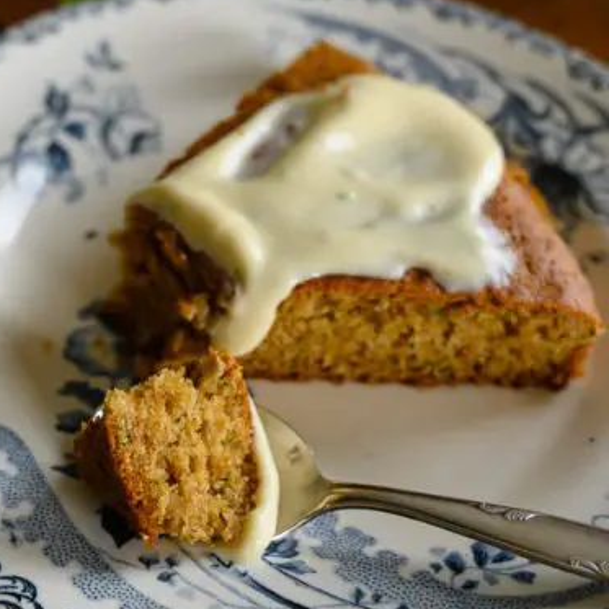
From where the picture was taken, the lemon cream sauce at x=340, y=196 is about 421 millimetres away.
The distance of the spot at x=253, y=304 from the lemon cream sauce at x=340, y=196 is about 35 millimetres.
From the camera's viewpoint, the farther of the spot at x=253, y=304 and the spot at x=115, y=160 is the spot at x=115, y=160.
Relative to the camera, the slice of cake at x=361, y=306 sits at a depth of 420 millimetres.
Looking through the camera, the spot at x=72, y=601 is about 361 millimetres away.
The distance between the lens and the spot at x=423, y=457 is 406 millimetres.
